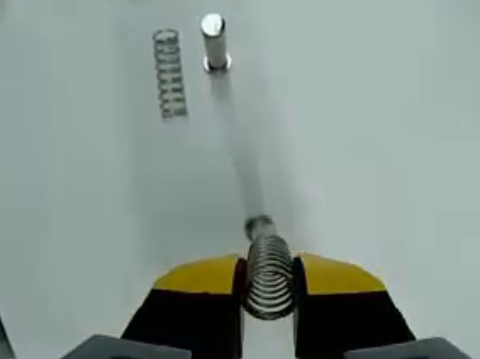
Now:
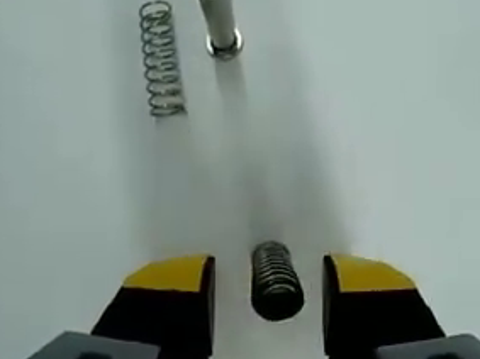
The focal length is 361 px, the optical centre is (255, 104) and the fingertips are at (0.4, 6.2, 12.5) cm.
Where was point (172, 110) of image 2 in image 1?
[178, 114]
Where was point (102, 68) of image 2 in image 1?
[122, 79]
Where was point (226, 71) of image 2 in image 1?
[219, 86]
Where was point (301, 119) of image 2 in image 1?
[276, 129]
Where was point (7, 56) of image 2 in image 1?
[38, 65]
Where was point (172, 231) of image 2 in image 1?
[172, 224]
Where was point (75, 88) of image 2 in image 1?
[99, 94]
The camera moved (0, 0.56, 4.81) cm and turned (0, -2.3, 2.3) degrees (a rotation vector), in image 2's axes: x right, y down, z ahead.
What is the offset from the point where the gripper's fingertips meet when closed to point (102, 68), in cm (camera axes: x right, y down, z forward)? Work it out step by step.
Match in image 1: (122, 79)
Lens distortion: large, but it mostly cancels out here
Corrected for the turn = (122, 79) rotated by (0, 2.3, -2.3) degrees = (137, 84)
Shift in x = 137 - 102 = 35 px
Pixels from centre = 137 - 255 = -118 px
Depth = (focal length · move right - pixels from centre · move ahead) / shift = (361 · 0 - (-118) · 4.81) / 35 = (0 - (-567.58)) / 35 = 567.58 / 35 = 16.2 cm
Right of the camera ≈ -7.4 cm
Down from the camera ≈ -1.7 cm
From the fingertips = (right, down, depth) - fingertips = (-7.4, -1.7, 16.2) - (0.4, 6.2, 12.5) = (-7.8, -7.9, 3.7) cm
Between the fingers? no
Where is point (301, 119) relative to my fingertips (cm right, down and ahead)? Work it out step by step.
Match in image 1: (276, 129)
Lens distortion: small
Corrected for the turn = (276, 129) rotated by (0, 2.3, -2.3) degrees = (292, 128)
Shift in x = 292 - 301 = -9 px, too small to triangulate
Estimated depth ≈ 15.7 cm
Right of the camera = (x - centre x) · depth / focal length = (301 - 255) · 15.7 / 361 = 2.0 cm
Down from the camera = (y - centre y) · depth / focal length = (119 - 104) · 15.7 / 361 = 0.7 cm
From the fingertips = (right, down, depth) - fingertips = (2.0, 0.7, 15.7) - (0.4, 6.2, 12.5) = (1.6, -5.5, 3.2) cm
Between the fingers? no
